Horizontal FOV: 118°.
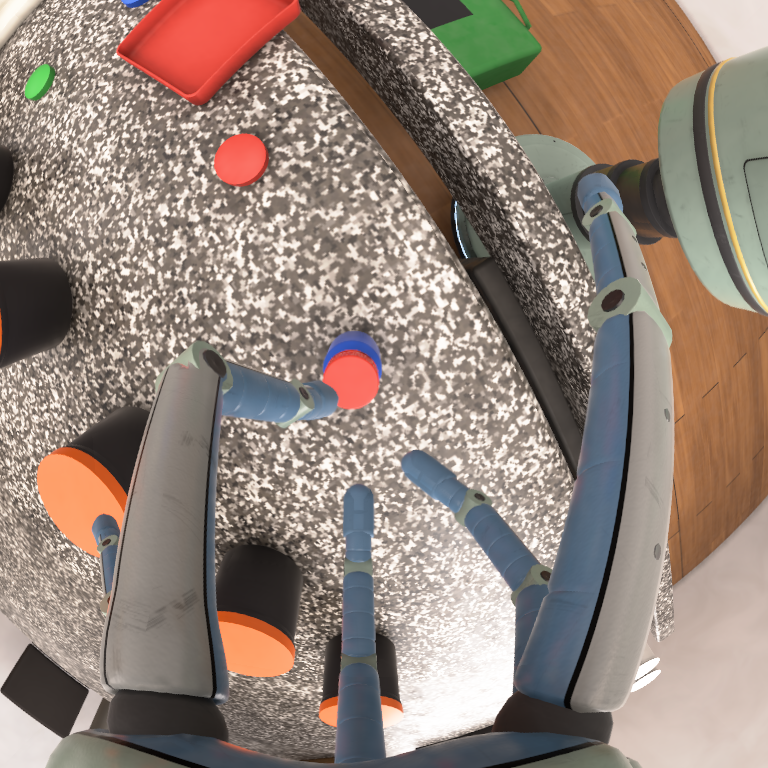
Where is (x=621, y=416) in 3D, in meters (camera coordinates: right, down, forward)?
(0.034, 0.005, 0.046)

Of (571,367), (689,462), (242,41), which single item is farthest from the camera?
(689,462)

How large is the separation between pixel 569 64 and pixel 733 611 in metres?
2.817

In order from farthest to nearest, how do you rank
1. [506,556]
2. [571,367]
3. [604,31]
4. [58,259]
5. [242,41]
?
[604,31]
[571,367]
[58,259]
[242,41]
[506,556]

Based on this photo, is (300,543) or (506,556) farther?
(300,543)

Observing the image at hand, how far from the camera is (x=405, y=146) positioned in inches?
36.25

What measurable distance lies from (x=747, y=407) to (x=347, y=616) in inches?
86.60

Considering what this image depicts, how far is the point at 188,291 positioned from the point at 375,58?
12.90 inches

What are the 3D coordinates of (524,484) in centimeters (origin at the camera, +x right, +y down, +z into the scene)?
(14.4, 10.3, 35.5)

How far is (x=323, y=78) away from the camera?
0.236 m

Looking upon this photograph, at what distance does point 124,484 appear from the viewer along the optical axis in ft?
0.738

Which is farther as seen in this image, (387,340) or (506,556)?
(387,340)

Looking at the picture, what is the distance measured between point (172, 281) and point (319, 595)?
0.373 m

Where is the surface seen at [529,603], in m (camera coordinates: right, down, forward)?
(0.045, 0.068, 0.096)

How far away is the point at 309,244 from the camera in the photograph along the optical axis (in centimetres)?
27.7

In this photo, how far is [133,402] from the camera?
308 mm

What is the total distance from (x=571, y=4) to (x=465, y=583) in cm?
176.7

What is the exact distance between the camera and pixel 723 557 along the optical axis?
1502 mm

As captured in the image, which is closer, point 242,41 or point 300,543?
point 242,41

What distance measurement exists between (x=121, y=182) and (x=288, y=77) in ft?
0.573

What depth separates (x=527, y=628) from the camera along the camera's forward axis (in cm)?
8.6

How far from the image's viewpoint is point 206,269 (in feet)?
0.908

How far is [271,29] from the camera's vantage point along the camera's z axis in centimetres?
20.0
